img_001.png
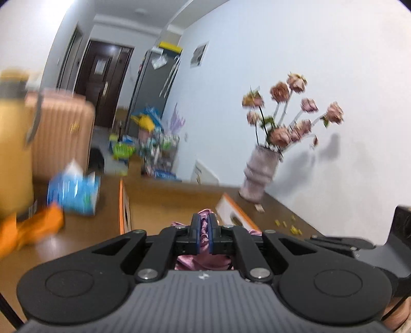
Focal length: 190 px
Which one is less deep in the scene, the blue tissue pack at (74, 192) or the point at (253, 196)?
The blue tissue pack at (74, 192), it seems.

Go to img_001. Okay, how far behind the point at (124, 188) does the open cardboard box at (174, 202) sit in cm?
Estimated 8.9 centimetres.

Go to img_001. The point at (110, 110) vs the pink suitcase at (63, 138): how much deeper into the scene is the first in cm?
368.8 centimetres more distance.

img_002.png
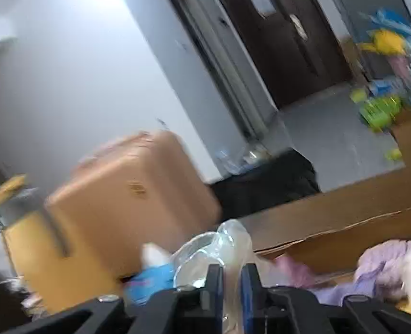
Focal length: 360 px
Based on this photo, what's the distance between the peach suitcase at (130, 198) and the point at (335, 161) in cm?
roughly 227.8 centimetres

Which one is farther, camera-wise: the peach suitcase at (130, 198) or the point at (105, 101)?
The point at (105, 101) is further away.

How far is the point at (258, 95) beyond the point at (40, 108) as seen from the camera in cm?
116.3 centimetres.

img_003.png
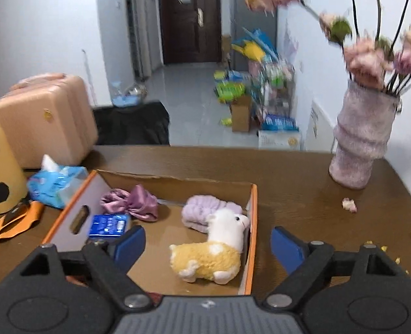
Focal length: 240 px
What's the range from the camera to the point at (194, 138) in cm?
About 222.5 centimetres from the camera.

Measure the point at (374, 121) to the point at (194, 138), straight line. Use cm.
Around 189.3 centimetres.

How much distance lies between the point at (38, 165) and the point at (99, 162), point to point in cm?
approx 20.0 centimetres

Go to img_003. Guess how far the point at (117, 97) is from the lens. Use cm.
I'd say 292.2 centimetres.

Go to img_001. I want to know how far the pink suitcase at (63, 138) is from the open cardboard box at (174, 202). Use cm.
It comes to 37.6 centimetres.

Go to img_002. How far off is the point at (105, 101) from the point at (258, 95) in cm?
I get 222.2 centimetres.

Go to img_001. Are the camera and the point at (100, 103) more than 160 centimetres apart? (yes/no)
yes

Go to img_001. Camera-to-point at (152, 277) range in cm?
Maybe 5.6 centimetres.

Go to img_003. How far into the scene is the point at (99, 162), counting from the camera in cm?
About 63.2 centimetres.

